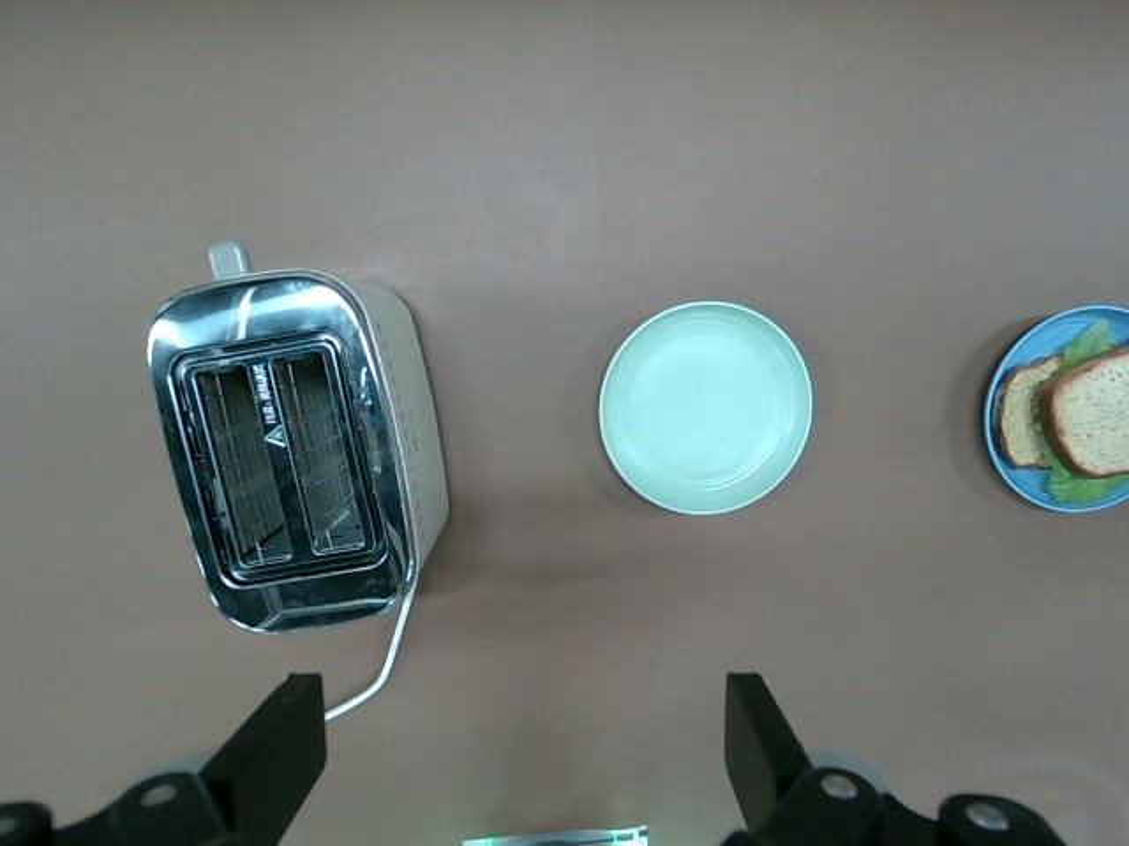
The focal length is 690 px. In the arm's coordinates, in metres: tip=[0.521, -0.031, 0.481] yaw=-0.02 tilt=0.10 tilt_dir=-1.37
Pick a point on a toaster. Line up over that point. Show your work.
Toaster: pixel (295, 406)
Where the gripper would land: (548, 403)
Gap right in the image ≈ -0.174 m
Gap up in the image ≈ 0.025 m
Image right, in the arm's axes = (cos(yaw), sin(yaw)) = (cos(-0.02), sin(-0.02)) = (1.000, -0.020)
Image up, in the arm's axes = (-sin(yaw), cos(yaw)) = (0.020, 1.000)
Move = gap right · image right + gap up · image up = -0.174 · (1.000, -0.020) + 0.025 · (0.020, 1.000) = (-0.173, 0.028) m
New position = tip + move = (0.521, -0.031) + (-0.173, 0.028) = (0.348, -0.003) m
Length of the move = √((-0.173)² + 0.028²) = 0.175 m
Already lined up (within 0.02 m)? 0.175 ≥ 0.02, so no
